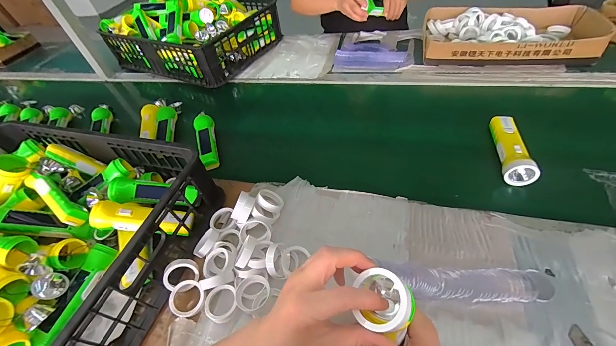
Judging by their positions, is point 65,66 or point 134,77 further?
point 65,66

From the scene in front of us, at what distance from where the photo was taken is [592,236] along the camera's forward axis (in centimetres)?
42.5

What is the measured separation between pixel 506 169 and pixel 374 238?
266 mm

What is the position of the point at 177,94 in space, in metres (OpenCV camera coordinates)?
(-0.424, -0.257, 0.912)

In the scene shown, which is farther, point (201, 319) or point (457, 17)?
point (457, 17)

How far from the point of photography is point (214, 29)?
83.3 cm

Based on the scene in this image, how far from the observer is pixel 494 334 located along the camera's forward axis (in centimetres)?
37.0

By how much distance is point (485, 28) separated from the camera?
0.701m

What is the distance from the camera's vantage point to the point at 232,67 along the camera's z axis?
0.837m

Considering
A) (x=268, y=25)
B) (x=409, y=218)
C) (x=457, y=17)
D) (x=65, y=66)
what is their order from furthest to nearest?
(x=65, y=66)
(x=268, y=25)
(x=457, y=17)
(x=409, y=218)

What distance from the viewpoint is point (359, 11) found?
702 millimetres

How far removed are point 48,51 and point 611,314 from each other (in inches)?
66.00

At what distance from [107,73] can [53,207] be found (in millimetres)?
604

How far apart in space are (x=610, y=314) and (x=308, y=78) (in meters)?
0.744

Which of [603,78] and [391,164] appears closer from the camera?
[603,78]

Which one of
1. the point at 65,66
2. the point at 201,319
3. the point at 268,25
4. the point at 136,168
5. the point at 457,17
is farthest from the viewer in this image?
the point at 65,66

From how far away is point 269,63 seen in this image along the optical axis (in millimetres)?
869

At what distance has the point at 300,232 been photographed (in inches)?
19.72

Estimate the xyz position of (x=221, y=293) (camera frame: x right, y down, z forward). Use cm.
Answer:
(-14.0, 19.4, 45.3)

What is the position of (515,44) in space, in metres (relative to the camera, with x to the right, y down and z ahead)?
(0.466, -0.288, 0.629)

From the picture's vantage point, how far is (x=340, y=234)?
0.491 m

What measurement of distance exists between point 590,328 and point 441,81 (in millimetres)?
558

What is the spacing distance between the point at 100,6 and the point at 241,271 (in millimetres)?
2481
